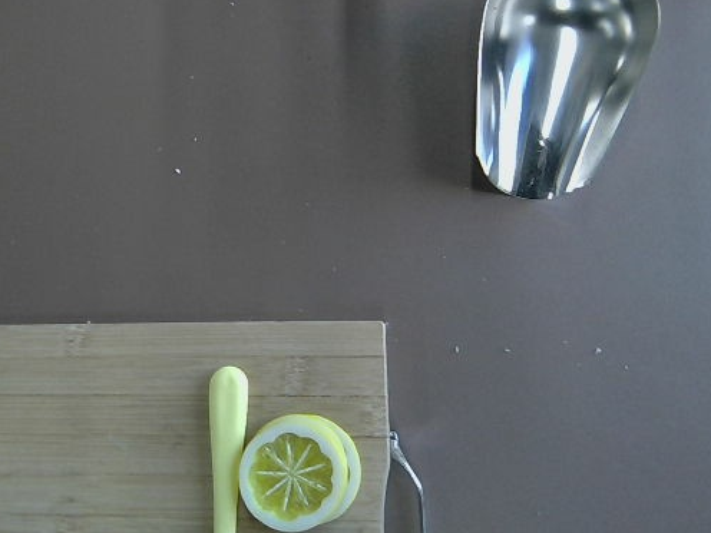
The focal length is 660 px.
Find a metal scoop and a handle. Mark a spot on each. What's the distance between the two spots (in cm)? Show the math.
Metal scoop: pixel (571, 13), depth ≈ 39.8 cm
Handle: pixel (230, 381), depth ≈ 37.8 cm
Difference in the image plane ≈ 29.6 cm
Depth difference = 39.8 - 37.8 = 2.0 cm
Straight-line distance = √(difference in the image plane² + depth difference²) = √(29.6² + 2.0²) = 29.7 cm
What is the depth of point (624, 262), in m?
0.395
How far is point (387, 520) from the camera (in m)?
0.381
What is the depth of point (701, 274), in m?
0.390
